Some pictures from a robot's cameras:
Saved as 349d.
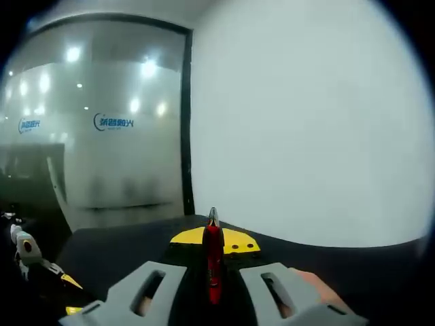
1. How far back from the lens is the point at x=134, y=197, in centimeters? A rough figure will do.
about 66 centimetres
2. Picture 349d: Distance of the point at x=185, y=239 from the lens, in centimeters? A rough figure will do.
about 9 centimetres
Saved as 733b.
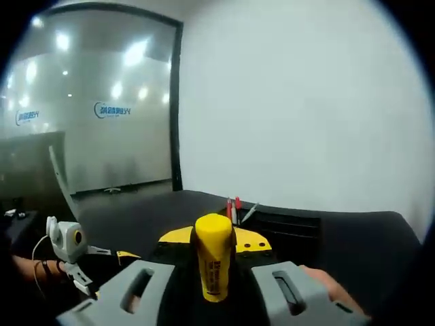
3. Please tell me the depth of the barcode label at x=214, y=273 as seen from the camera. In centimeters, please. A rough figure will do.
about 10 centimetres
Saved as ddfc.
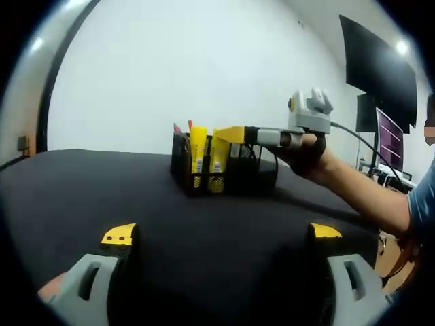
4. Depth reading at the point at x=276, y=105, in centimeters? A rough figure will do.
about 82 centimetres
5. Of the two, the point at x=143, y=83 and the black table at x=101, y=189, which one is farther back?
the point at x=143, y=83
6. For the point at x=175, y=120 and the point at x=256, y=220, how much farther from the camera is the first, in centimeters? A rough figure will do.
about 40 centimetres
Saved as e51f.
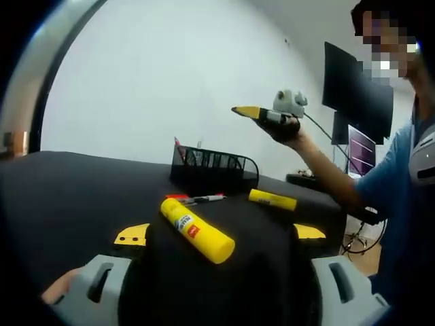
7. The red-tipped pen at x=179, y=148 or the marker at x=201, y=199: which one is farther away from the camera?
the red-tipped pen
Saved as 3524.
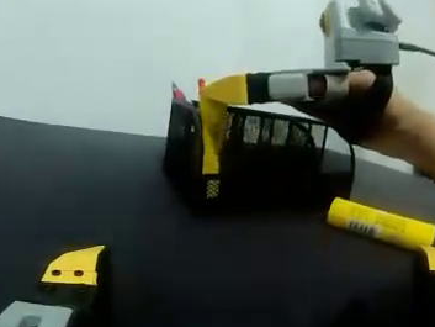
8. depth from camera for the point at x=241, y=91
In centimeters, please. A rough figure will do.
about 22 centimetres
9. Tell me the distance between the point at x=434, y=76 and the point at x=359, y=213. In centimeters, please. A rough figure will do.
about 130 centimetres
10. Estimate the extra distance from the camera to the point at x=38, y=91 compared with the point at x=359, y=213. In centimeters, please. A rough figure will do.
about 28 centimetres
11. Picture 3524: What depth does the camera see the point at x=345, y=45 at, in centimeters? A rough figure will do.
about 18 centimetres
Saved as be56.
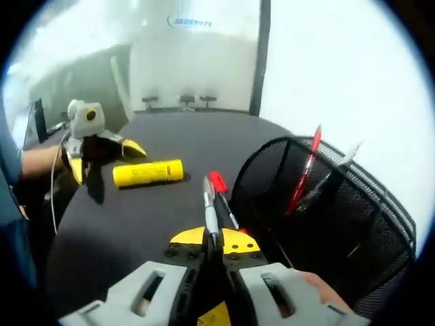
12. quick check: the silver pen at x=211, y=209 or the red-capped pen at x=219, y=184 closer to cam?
the silver pen
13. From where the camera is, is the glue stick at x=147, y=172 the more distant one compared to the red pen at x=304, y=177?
yep
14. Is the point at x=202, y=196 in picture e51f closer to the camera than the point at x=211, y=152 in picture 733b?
yep
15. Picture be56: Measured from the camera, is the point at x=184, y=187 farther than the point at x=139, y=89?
nope
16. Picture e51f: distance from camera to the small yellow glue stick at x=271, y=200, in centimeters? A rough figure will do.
about 30 centimetres
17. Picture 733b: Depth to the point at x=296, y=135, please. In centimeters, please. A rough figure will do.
about 47 centimetres
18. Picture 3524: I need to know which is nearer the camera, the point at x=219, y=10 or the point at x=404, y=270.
the point at x=404, y=270
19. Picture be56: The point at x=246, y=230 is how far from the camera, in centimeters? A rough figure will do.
about 15 centimetres
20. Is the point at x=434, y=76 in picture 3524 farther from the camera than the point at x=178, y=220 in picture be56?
yep
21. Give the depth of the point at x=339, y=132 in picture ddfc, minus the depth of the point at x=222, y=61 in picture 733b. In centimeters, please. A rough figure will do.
68 centimetres
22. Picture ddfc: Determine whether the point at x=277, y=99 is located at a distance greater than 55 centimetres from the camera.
yep
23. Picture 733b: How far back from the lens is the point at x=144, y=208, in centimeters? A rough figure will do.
about 59 centimetres
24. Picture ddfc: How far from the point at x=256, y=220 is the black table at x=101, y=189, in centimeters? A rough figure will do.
about 24 centimetres
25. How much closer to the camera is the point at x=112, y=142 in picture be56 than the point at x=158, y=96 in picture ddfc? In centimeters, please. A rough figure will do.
29 centimetres
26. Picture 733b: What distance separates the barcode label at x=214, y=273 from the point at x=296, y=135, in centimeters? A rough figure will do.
about 52 centimetres
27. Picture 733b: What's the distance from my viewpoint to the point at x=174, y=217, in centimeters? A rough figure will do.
about 50 centimetres
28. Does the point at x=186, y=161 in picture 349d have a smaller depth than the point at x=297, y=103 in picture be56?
nope
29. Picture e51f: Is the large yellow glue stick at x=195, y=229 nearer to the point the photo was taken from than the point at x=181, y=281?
nope
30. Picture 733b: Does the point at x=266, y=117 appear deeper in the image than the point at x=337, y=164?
yep
